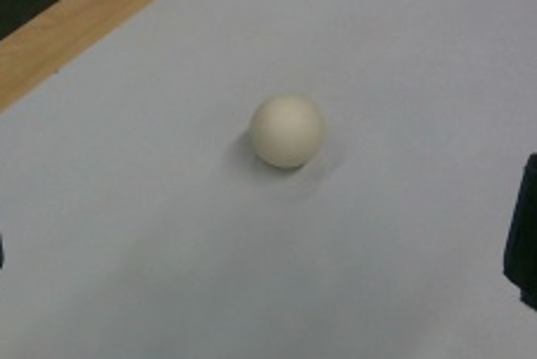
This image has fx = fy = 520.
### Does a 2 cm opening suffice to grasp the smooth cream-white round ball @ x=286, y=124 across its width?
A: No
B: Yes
A

